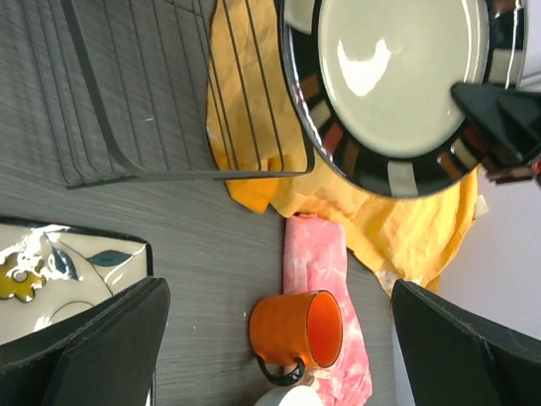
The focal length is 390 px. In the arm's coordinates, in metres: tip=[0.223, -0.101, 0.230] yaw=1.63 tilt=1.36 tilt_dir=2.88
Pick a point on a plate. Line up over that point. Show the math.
Plate: at (374, 63)
Going straight down, the gripper lands at: (24, 317)
Offset right in the image ~ 0.100 m
Offset up in the image ~ 0.173 m
Image right, in the arm's axes = (cos(yaw), sin(yaw)) = (cos(1.63), sin(1.63)) = (-0.059, 0.998)
Image up, in the arm's axes = (-sin(yaw), cos(yaw)) = (-0.998, -0.059)
Move = offset right * image right + offset up * image up = 0.100 * (-0.059, 0.998) + 0.173 * (-0.998, -0.059) = (-0.179, 0.090) m
Goal = tip + move = (0.223, -0.101) + (-0.179, 0.090) = (0.044, -0.011) m
Distance to move = sqrt((-0.179)**2 + 0.090**2) = 0.200 m
Already lined up (within 0.02 m)? 0.200 >= 0.02, so no
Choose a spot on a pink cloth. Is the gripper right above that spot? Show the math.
Pink cloth: at (314, 254)
Going straight down, the gripper lands at: (24, 317)
Offset right in the image ~ 0.346 m
Offset up in the image ~ 0.118 m
Image right, in the arm's axes = (cos(yaw), sin(yaw)) = (cos(1.63), sin(1.63)) = (-0.059, 0.998)
Image up, in the arm's axes = (-sin(yaw), cos(yaw)) = (-0.998, -0.059)
Move = offset right * image right + offset up * image up = 0.346 * (-0.059, 0.998) + 0.118 * (-0.998, -0.059) = (-0.138, 0.338) m
Goal = tip + move = (0.223, -0.101) + (-0.138, 0.338) = (0.085, 0.237) m
Distance to move = sqrt((-0.138)**2 + 0.338**2) = 0.365 m
Lined up (within 0.02 m)? 0.365 >= 0.02, so no
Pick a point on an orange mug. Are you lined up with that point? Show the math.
Orange mug: at (297, 328)
Going straight down, the gripper lands at: (24, 317)
Offset right in the image ~ 0.254 m
Offset up in the image ~ 0.008 m, after correcting for the viewing angle (in raw pixels, the point is below the landing spot)
Image right, in the arm's axes = (cos(yaw), sin(yaw)) = (cos(1.63), sin(1.63)) = (-0.059, 0.998)
Image up, in the arm's axes = (-sin(yaw), cos(yaw)) = (-0.998, -0.059)
Move = offset right * image right + offset up * image up = 0.254 * (-0.059, 0.998) + 0.008 * (-0.998, -0.059) = (-0.023, 0.253) m
Goal = tip + move = (0.223, -0.101) + (-0.023, 0.253) = (0.200, 0.152) m
Distance to move = sqrt((-0.023)**2 + 0.253**2) = 0.254 m
Lined up (within 0.02 m)? 0.254 >= 0.02, so no
